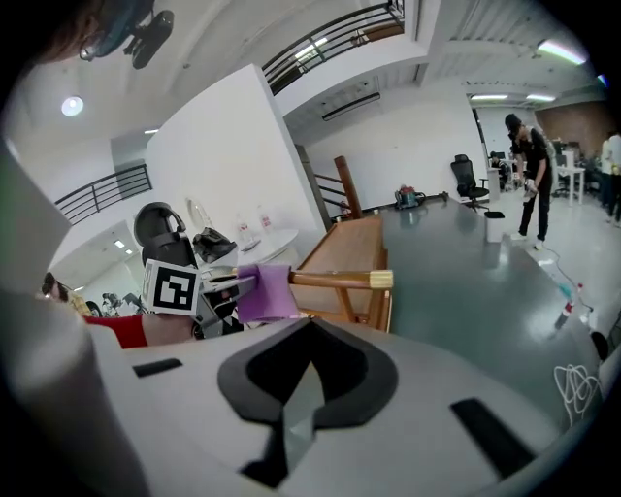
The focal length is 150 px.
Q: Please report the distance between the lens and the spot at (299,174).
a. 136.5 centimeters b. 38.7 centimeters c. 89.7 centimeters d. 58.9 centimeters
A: c. 89.7 centimeters
